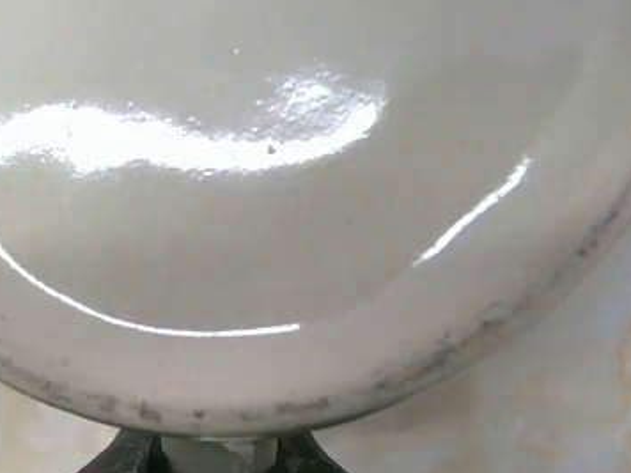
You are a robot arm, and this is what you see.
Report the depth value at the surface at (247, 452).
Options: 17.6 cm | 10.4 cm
10.4 cm
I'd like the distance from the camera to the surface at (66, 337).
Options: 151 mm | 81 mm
81 mm
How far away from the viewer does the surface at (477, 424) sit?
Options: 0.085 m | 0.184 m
0.184 m
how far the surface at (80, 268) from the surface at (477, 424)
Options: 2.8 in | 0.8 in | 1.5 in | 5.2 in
5.2 in
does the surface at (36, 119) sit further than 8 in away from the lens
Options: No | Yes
No
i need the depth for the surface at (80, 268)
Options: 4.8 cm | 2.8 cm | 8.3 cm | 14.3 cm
8.3 cm
